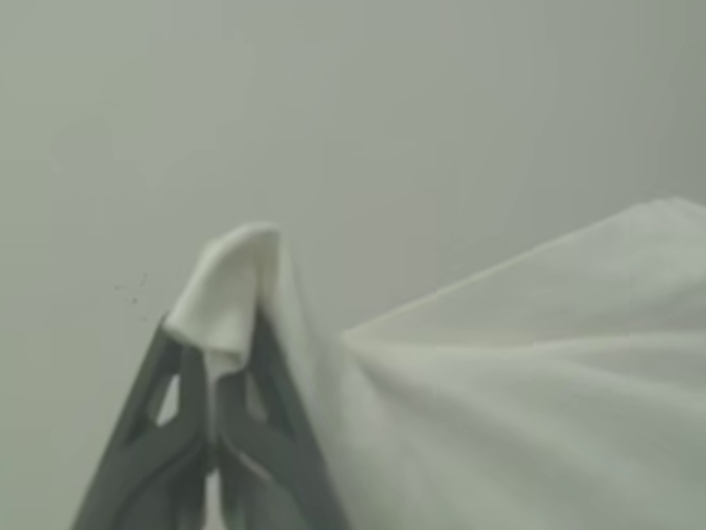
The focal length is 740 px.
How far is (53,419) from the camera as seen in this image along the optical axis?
37.5 cm

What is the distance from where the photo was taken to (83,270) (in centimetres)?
39.0

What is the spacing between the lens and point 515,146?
480 mm

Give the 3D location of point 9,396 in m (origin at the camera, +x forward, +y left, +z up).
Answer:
(0.371, 0.180, -0.070)

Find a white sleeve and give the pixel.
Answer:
[634,432]

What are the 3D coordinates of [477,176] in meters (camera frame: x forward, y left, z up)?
(0.478, -0.077, 0.056)

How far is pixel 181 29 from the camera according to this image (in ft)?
1.373

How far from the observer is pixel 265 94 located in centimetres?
42.9

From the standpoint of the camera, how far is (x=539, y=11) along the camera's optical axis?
1.589 ft

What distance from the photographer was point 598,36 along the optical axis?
49.6 centimetres

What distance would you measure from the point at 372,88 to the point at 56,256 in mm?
209

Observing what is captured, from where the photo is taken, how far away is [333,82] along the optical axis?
0.443 m
